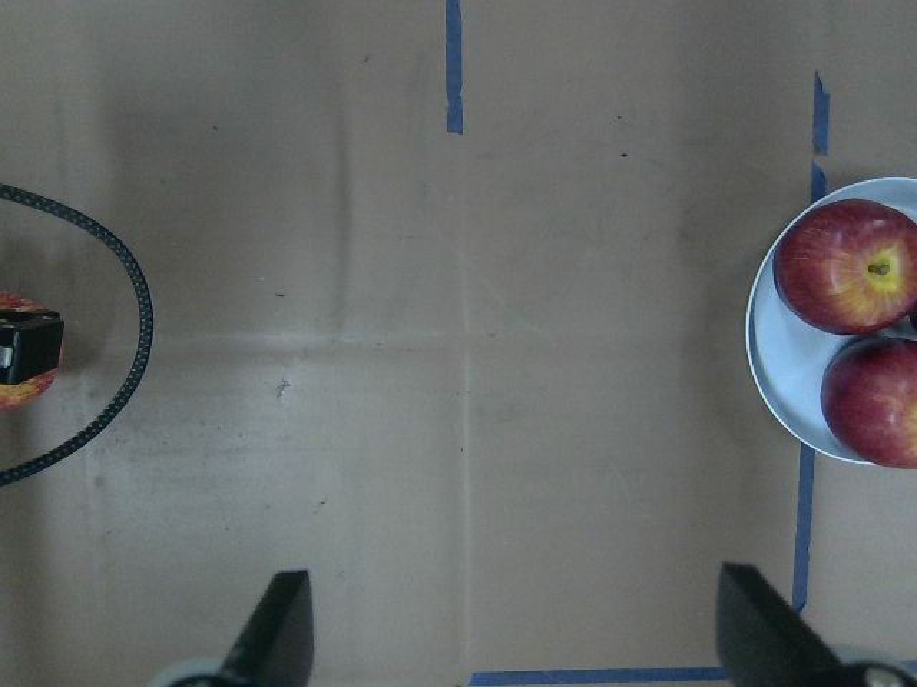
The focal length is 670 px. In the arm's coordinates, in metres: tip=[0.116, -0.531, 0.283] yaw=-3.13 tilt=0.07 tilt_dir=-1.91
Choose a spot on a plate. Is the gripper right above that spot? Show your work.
Plate: at (791, 354)
Spot straight below the gripper: (474, 416)
Offset right in the picture ≈ 0.207 m
Offset up in the picture ≈ 0.037 m
Picture right, in the arm's axes = (cos(yaw), sin(yaw)) = (cos(-3.13), sin(-3.13)) = (-1.000, -0.012)
Picture up, in the arm's axes = (-sin(yaw), cos(yaw)) = (0.012, -1.000)
Move = offset right · picture right + offset up · picture up = 0.207 · (-1.000, -0.012) + 0.037 · (0.012, -1.000) = (-0.207, -0.039) m
Target = tip + move = (0.116, -0.531) + (-0.207, -0.039) = (-0.091, -0.570) m
Distance to move = √((-0.207)² + (-0.039)²) = 0.211 m
Lined up (within 0.02 m)? 0.211 ≥ 0.02, so no
